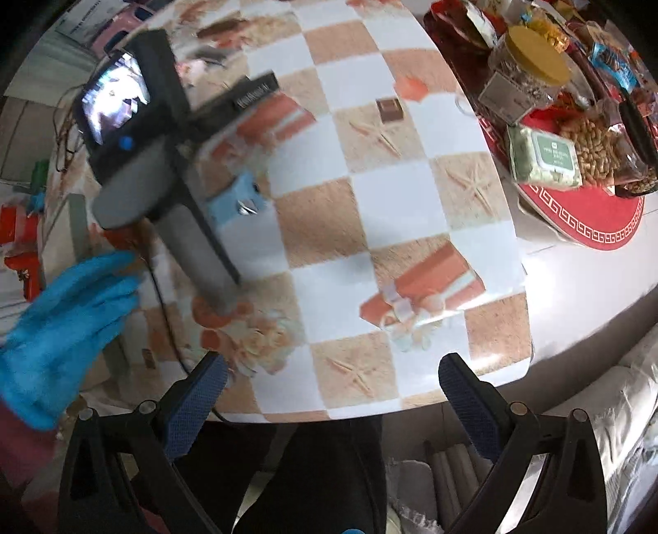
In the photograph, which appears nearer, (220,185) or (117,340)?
(220,185)

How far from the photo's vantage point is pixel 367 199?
18.7 cm

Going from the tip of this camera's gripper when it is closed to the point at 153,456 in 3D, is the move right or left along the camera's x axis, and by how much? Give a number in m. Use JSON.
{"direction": "left", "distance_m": 0.049}

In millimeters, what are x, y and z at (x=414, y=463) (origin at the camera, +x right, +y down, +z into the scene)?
(236, 517, 555)

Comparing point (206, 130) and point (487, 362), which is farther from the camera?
point (487, 362)

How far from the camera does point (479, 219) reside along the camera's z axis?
17.4 centimetres

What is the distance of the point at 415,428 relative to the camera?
0.73 m

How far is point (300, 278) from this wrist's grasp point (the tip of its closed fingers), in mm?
87

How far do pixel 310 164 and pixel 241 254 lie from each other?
9.6 centimetres

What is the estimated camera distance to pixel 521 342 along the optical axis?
0.576 ft

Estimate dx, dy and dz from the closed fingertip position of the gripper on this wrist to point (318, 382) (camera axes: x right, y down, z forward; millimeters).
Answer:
(-12, 51, 78)

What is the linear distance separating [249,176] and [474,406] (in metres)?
0.21

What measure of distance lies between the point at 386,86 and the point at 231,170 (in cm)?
15.8

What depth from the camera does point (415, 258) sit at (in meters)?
0.19

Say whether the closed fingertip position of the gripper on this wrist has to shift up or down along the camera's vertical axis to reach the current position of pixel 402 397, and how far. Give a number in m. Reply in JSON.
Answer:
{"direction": "down", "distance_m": 0.064}

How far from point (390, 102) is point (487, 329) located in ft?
0.69

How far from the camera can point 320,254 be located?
19.8 centimetres

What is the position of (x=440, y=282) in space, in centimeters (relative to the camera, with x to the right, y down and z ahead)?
(8.5, 0.1, 18.5)

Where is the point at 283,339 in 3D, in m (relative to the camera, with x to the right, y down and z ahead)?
(-0.040, 0.050, 0.210)

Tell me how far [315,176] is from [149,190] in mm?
127

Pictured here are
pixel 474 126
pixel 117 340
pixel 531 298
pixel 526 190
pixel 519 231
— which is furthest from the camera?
pixel 531 298

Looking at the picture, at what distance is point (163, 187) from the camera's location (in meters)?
0.10

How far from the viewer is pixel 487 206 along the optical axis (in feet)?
0.56

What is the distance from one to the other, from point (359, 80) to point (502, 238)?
18.5 cm

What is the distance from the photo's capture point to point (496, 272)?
0.18 metres

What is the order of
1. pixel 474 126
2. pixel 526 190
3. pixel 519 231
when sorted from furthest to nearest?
pixel 519 231 > pixel 526 190 > pixel 474 126

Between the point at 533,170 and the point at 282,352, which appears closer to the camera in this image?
the point at 282,352
